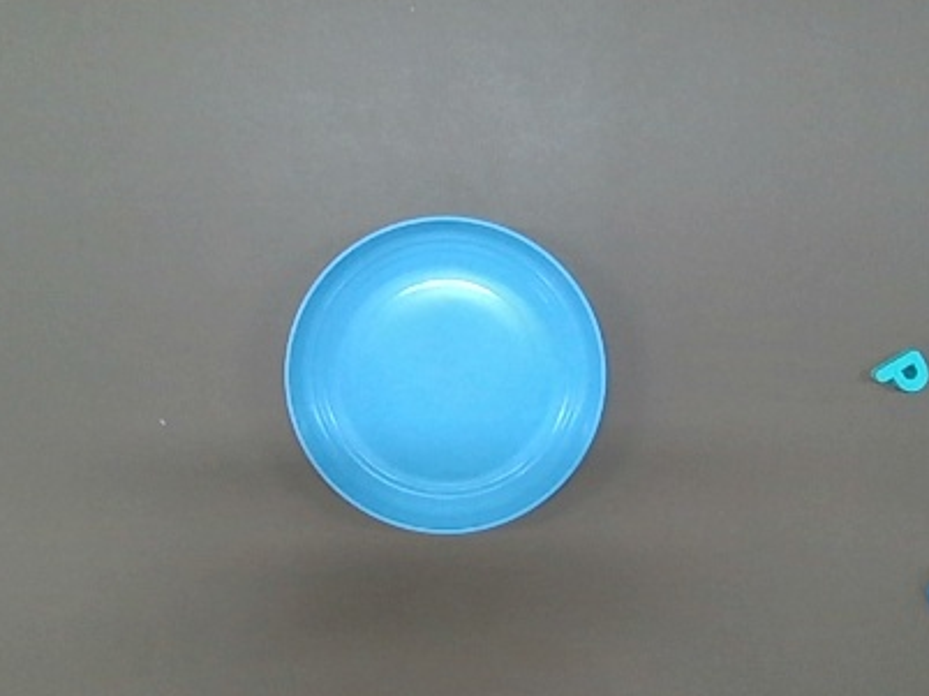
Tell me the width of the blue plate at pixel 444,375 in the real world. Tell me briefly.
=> Measured across, the blue plate at pixel 444,375 comes to 19.8 cm.
